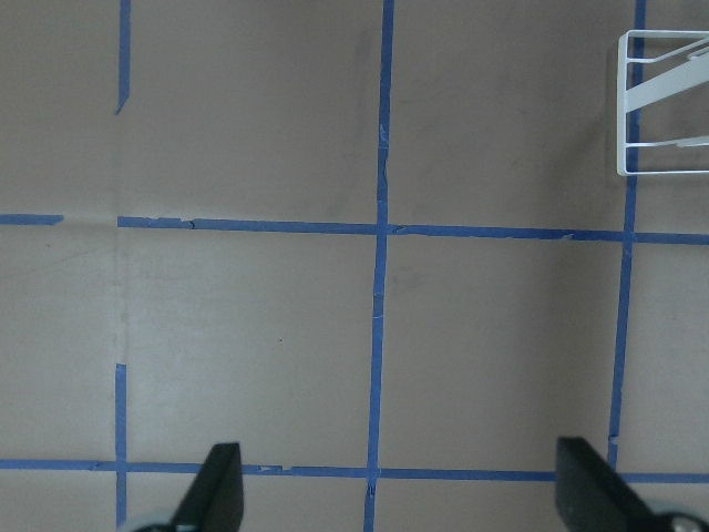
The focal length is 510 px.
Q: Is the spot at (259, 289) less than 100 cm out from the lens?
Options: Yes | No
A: Yes
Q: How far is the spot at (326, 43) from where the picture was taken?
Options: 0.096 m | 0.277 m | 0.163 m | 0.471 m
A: 0.471 m
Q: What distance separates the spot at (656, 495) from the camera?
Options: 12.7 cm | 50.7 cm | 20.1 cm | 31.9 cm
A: 50.7 cm
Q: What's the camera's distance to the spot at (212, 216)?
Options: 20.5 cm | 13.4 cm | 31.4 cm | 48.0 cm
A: 48.0 cm
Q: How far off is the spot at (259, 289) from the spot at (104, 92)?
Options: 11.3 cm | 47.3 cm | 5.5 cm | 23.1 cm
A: 23.1 cm
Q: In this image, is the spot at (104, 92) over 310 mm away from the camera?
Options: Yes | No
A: Yes
